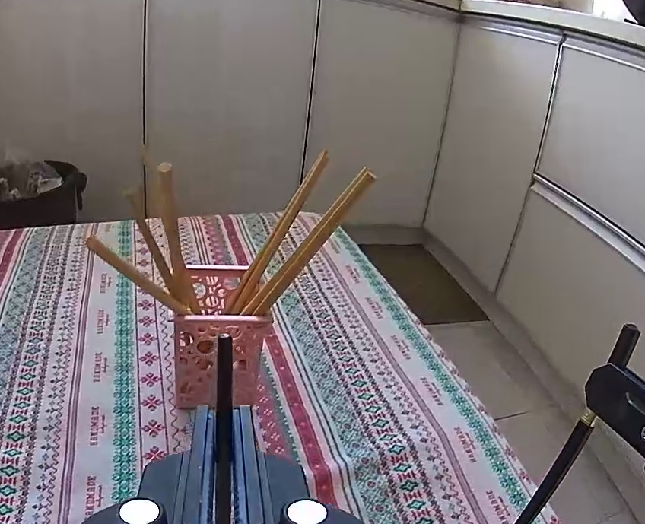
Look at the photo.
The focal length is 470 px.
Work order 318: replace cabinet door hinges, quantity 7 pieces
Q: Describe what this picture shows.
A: A pink perforated holder with several wooden sticks in it stands on a table with a patterned cloth, with pale cabinets behind and parts of a black gripper in the foreground.
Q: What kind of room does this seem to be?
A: A kitchen
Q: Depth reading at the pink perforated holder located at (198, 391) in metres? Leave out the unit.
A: 0.366
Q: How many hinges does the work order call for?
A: 7 pieces
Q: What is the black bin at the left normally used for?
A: Holding rubbish
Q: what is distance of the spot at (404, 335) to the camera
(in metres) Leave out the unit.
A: 0.520
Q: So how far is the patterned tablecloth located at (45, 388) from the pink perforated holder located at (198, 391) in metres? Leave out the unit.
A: 0.142
